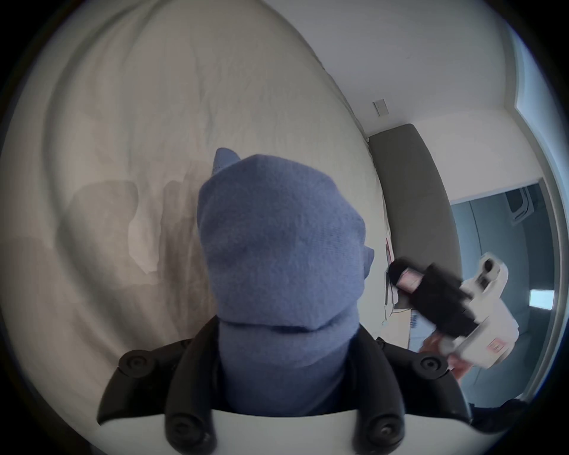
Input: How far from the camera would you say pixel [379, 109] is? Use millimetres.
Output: 1053 mm.
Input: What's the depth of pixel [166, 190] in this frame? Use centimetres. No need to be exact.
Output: 8 cm.
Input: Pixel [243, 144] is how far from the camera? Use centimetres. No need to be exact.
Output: 14 cm.
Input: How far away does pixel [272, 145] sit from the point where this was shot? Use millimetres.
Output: 170 mm.
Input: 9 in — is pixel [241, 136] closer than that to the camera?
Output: Yep.
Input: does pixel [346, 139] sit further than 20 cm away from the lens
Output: Yep.
